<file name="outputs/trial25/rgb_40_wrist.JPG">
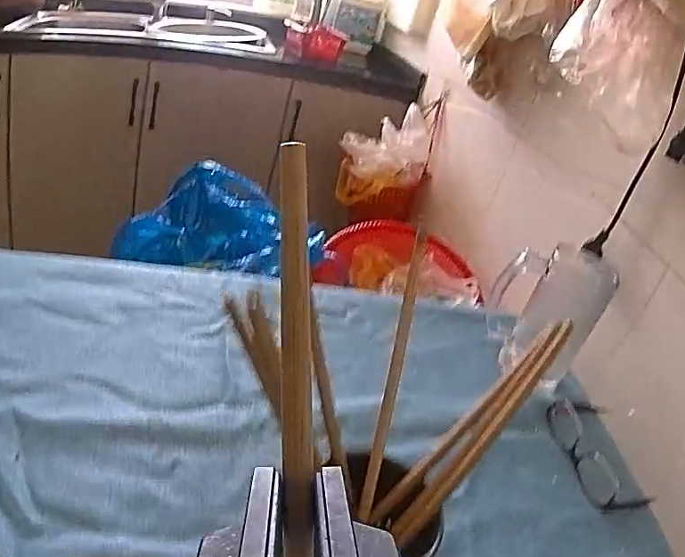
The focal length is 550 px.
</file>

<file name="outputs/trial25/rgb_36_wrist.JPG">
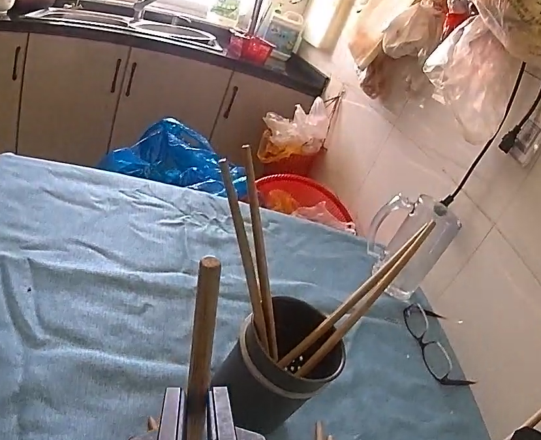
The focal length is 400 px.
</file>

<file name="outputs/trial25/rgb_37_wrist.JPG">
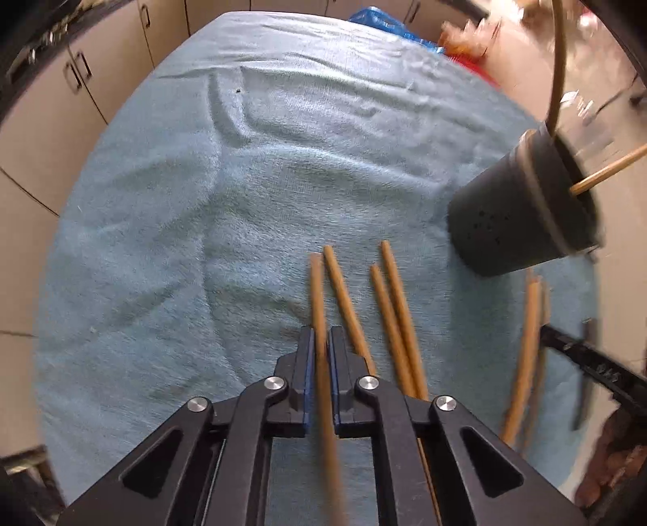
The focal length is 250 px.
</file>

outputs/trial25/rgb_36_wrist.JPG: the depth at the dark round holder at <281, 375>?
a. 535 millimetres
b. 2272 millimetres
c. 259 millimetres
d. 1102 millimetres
c
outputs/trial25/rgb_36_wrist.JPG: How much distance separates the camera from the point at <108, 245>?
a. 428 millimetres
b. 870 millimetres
a
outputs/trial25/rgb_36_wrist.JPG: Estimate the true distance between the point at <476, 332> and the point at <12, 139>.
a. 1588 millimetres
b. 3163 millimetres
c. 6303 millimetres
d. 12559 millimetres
a
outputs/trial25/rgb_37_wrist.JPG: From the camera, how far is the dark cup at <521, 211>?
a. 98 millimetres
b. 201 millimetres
a
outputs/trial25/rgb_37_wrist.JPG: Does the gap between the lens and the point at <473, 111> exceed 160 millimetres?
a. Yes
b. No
a
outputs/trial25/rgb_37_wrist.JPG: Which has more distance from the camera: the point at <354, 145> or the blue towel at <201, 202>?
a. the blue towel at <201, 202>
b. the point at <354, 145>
b
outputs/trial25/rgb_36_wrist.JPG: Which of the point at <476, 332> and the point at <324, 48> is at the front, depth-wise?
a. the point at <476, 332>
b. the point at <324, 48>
a
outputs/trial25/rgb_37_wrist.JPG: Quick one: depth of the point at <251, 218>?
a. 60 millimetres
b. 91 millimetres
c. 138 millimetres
c
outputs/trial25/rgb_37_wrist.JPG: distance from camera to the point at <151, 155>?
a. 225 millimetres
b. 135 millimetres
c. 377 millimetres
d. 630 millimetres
b
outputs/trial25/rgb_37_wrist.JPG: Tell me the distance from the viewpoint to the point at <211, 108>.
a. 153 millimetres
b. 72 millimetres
a
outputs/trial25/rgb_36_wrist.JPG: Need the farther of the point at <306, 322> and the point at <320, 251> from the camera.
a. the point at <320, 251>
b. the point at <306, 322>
a
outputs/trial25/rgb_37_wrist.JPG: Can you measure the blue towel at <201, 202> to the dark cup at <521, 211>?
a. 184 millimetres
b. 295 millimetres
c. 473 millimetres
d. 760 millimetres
a
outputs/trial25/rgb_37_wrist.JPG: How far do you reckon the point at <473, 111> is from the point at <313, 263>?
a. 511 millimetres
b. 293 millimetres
b
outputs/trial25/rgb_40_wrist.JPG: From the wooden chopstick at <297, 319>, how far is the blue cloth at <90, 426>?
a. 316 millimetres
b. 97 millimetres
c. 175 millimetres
a
